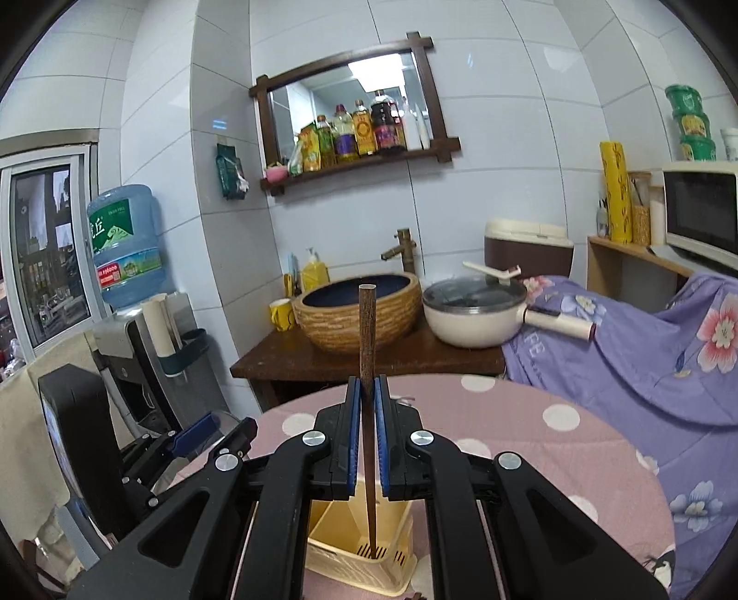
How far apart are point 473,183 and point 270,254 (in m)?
0.834

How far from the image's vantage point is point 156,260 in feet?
2.401

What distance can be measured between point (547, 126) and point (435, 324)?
891 millimetres

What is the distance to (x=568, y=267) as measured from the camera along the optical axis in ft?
2.357

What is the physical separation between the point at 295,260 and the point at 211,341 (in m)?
0.478

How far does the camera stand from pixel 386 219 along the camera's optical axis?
101.3 cm

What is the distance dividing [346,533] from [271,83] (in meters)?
1.389

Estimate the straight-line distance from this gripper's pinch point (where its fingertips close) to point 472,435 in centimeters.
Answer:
36.4

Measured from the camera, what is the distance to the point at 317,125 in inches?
33.64

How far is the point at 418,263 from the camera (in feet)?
3.429

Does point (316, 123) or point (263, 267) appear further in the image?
point (263, 267)

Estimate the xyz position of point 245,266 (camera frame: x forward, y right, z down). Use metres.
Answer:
(0.937, -0.441, -0.159)

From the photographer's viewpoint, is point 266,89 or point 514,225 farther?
point 266,89

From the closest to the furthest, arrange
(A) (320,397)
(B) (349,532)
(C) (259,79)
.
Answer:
(B) (349,532), (A) (320,397), (C) (259,79)

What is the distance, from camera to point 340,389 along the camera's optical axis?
615mm

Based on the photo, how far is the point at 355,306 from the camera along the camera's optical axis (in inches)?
27.34

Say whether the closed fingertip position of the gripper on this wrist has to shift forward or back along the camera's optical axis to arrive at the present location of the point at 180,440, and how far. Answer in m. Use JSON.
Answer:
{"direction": "forward", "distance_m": 0.033}

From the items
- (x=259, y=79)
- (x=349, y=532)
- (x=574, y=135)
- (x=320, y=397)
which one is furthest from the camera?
(x=259, y=79)

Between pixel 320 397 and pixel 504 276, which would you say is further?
pixel 504 276

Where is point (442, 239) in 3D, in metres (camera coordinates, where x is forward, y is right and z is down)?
(0.996, 0.271, -0.261)

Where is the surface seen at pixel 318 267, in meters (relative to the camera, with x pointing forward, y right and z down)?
(1.078, -0.193, -0.166)

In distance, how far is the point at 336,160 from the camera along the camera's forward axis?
0.905m

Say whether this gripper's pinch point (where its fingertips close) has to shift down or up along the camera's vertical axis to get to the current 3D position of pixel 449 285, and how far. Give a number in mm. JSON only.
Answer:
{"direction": "up", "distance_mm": 109}

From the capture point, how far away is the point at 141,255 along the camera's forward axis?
65.9cm

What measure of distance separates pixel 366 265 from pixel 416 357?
51.3 cm

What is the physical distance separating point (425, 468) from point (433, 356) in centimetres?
63.2

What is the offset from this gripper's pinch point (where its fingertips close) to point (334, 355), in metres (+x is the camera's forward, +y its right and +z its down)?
(0.650, -0.096, 0.087)
